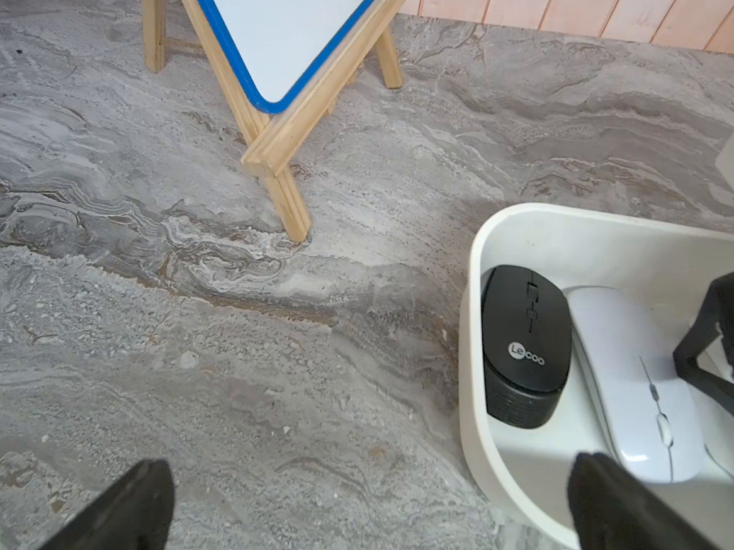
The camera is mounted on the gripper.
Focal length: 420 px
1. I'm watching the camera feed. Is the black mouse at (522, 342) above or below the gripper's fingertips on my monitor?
above
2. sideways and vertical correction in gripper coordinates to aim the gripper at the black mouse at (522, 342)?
8.6 centimetres right and 7.4 centimetres down
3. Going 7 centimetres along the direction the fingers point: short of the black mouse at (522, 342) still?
yes
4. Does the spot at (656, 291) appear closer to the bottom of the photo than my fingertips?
no
